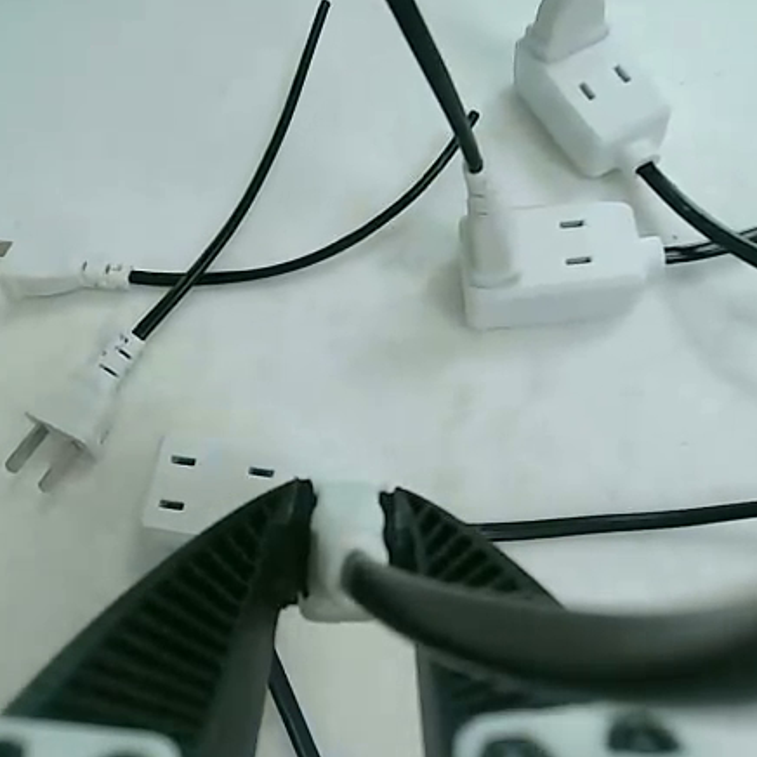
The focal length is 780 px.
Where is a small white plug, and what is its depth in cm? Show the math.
Position in the image: (26, 269)
Edges: (41, 296), (50, 250)
Apparent size = √((50 - 41)² + (296 - 250)²) = 47 px
Physical size ≈ 1.6 cm
Distance from the camera = focal length × physical size / apparent size = 780 × 1.6 / 47 = 26.6 cm
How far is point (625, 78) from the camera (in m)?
0.24
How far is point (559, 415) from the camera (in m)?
0.22
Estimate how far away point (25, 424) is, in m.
0.24
